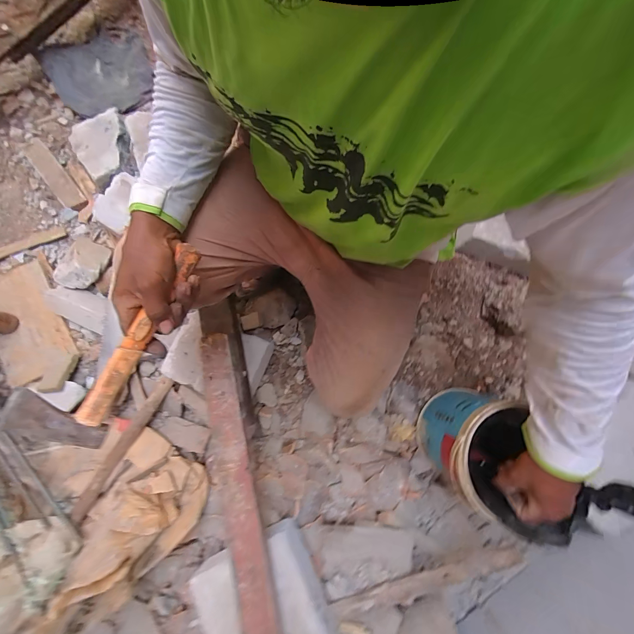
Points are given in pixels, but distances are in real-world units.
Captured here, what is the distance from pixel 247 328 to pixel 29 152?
0.946m

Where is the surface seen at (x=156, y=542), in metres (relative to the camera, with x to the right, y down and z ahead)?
(-0.324, 0.456, 0.619)

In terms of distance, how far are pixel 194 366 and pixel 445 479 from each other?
1.940 ft

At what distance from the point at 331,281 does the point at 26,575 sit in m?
0.869

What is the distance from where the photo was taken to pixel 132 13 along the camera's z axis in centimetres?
117.3

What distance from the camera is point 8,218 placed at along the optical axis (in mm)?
935

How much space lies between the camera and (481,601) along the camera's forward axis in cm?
64.1

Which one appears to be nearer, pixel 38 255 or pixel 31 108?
pixel 38 255

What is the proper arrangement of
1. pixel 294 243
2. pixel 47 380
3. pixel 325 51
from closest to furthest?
pixel 325 51
pixel 294 243
pixel 47 380

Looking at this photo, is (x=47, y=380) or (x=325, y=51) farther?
(x=47, y=380)

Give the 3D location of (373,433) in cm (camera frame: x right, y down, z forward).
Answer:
(11.9, 24.6, 64.7)

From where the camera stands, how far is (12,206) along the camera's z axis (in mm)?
945

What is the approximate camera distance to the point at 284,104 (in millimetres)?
227

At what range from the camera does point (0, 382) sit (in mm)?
784

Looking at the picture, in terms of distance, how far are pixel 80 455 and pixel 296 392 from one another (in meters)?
0.554

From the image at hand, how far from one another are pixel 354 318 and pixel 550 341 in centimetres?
25.4

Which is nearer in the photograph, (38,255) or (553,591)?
(553,591)

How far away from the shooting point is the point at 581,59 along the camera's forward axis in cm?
13.3

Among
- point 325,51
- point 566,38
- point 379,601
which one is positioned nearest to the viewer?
point 566,38

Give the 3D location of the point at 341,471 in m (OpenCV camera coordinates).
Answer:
(0.052, 0.326, 0.647)

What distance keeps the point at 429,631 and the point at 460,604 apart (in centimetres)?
11.6

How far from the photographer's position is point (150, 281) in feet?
1.051

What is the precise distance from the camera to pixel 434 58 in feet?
0.504
